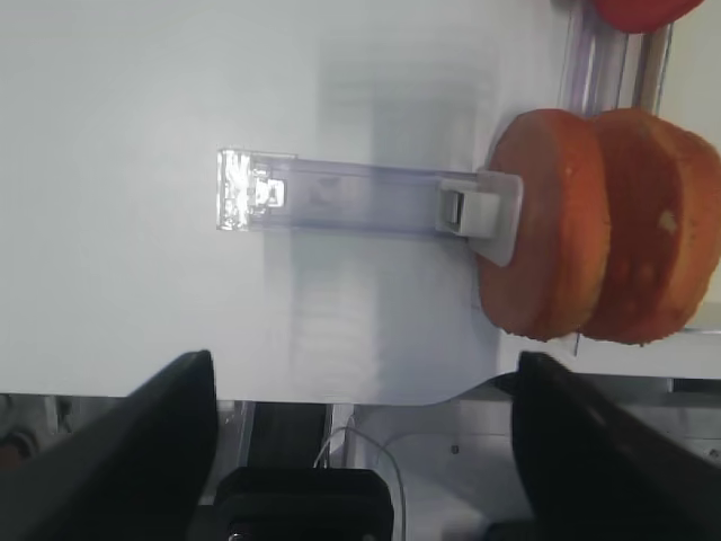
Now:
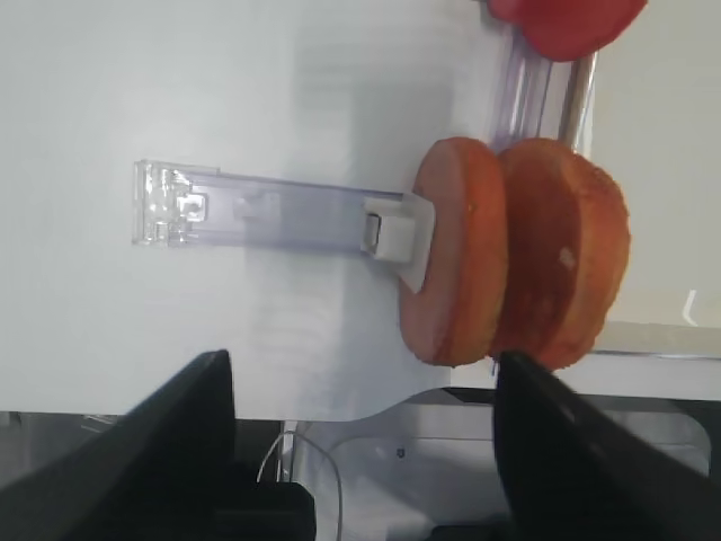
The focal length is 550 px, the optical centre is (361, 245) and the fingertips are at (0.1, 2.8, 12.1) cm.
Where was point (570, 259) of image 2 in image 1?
[672, 223]
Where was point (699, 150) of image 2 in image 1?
out of view
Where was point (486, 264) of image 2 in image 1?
[588, 227]
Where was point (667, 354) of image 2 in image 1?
out of view
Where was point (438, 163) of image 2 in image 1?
[523, 136]
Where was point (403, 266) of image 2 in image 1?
[486, 242]
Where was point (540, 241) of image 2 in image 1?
[633, 210]
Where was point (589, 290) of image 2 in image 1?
[694, 252]
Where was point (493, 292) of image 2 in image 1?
[597, 254]
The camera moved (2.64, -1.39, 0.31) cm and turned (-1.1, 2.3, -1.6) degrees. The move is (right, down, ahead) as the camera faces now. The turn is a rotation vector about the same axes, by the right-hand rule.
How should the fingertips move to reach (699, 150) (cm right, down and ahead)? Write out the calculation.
Same point in image 1: out of view, so can't triangulate
Depth ≈ 29.5 cm
Right of the camera ≈ 17.9 cm
Down from the camera ≈ -5.0 cm
Offset = (right, down, depth) - fingertips = (17.9, -5.0, 29.5) - (0.1, 2.8, 12.1) = (17.8, -7.8, 17.4) cm
Between the fingers? no
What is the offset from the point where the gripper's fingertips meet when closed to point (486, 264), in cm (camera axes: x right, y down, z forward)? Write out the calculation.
Same point in image 1: (588, 227)
Lens distortion: small
With the camera's turn undone = (588, 227) rotated by (1.1, -2.3, 1.6) degrees = (563, 223)
Parallax in x = 563 - 486 = 77 px
Pixels from centre = 563 - 361 = 202 px
Depth = (focal length · move right - pixels from centre · move ahead) / parallax = (550 · 2.64 - 202 · 0.31) / 77 = (1452 - 62.62) / 77 = 1389.38 / 77 = 18.0 cm
Right of the camera = (x - centre x) · depth / focal length = (486 - 361) · 18.0 / 550 = 4.1 cm
Down from the camera = (y - centre y) · depth / focal length = (264 - 245) · 18.0 / 550 = 0.6 cm
Offset = (right, down, depth) - fingertips = (4.1, 0.6, 18.0) - (0.1, 2.8, 12.1) = (4.0, -2.2, 5.9) cm
Between the fingers? no
